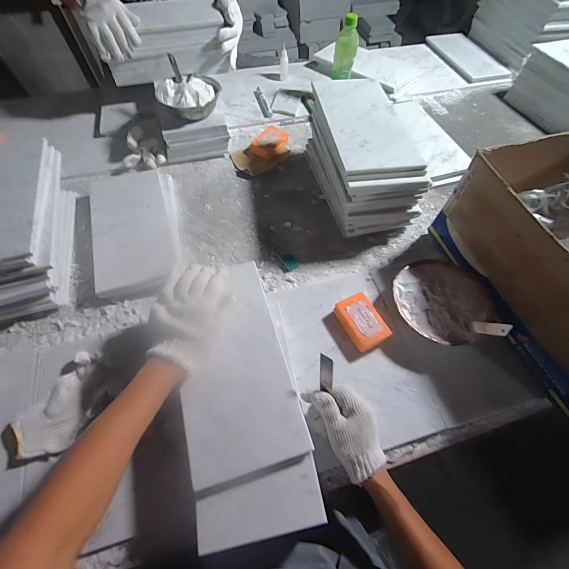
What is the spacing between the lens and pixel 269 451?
1.301ft

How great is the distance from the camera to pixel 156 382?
387 mm

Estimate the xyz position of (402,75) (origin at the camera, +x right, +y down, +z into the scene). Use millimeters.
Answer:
(360, -638, 963)

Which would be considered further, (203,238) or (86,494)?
(203,238)

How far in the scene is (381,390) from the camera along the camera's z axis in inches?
20.78

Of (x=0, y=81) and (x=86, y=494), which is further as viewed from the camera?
(x=0, y=81)

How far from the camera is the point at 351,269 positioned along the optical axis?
648mm

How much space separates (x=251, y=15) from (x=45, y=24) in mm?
1023

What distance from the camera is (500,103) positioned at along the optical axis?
1.031m

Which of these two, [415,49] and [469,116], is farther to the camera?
[415,49]

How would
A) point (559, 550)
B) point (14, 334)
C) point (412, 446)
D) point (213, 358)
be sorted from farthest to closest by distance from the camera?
point (559, 550) > point (14, 334) > point (412, 446) > point (213, 358)

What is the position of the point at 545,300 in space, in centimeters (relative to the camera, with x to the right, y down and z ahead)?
(38.4, 2.4, 46.4)

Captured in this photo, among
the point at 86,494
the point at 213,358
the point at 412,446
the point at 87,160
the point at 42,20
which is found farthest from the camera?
the point at 42,20

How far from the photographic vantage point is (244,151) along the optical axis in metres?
0.857

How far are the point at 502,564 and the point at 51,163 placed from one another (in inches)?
74.78

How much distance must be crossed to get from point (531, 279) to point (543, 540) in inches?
51.91

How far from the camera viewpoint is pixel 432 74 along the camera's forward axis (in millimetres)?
1093

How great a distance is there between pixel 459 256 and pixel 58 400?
73.9cm

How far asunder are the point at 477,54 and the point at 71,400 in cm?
157.9

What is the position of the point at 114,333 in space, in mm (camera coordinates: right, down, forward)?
(-302, 86, 559)

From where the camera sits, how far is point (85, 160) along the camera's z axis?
792mm

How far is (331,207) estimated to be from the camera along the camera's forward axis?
732 mm

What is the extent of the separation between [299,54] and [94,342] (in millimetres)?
2089
